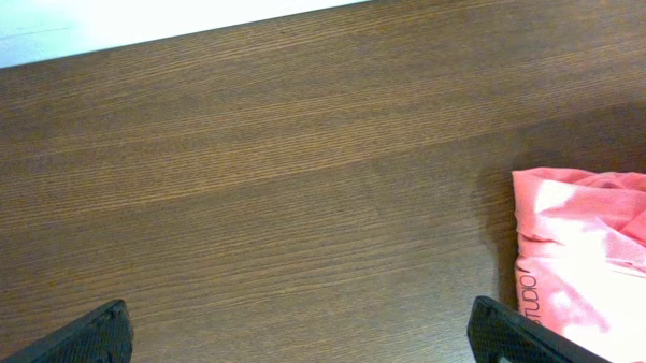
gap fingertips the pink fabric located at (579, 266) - 0.283 metres.
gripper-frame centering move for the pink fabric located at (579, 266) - Right by 0.218 metres, down by 0.100 metres.
